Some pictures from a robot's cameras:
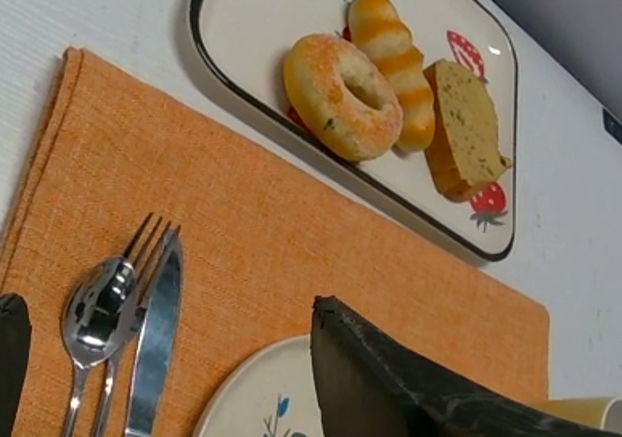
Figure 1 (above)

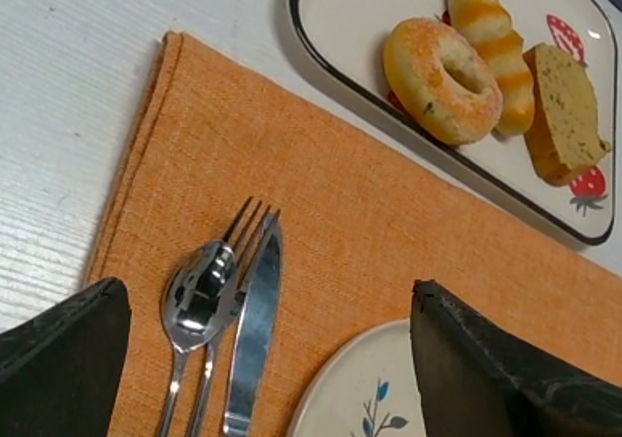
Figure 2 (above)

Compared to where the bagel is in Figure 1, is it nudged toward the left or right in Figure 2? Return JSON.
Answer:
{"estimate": "right"}
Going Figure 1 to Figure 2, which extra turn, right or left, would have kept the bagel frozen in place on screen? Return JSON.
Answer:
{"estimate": "right"}
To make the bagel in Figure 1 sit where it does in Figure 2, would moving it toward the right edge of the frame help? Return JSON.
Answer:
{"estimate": "yes"}
